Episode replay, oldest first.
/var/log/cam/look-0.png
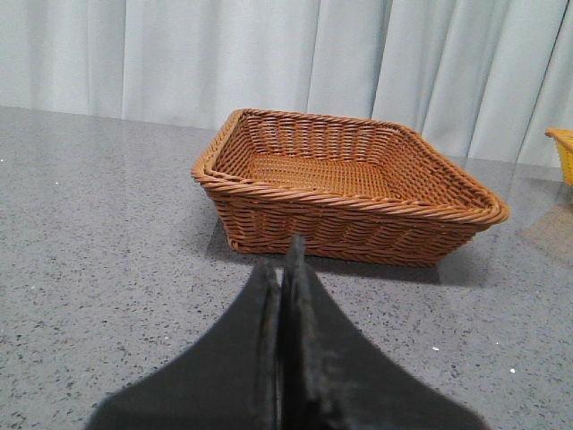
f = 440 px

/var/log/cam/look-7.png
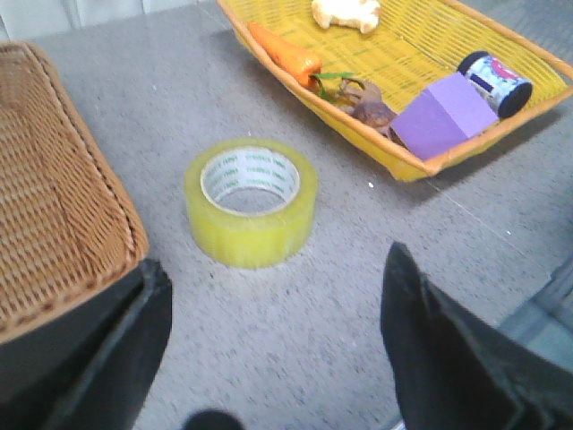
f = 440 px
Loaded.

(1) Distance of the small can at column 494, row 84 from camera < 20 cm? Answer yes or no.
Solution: No
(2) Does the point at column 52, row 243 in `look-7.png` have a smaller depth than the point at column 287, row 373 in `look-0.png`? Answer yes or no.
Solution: No
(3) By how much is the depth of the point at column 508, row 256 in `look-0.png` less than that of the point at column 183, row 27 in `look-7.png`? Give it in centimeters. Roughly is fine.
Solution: 25
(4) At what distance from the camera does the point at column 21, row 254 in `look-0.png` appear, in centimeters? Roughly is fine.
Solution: 32
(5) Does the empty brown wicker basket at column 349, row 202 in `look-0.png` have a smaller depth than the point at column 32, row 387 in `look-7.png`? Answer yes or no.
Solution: No
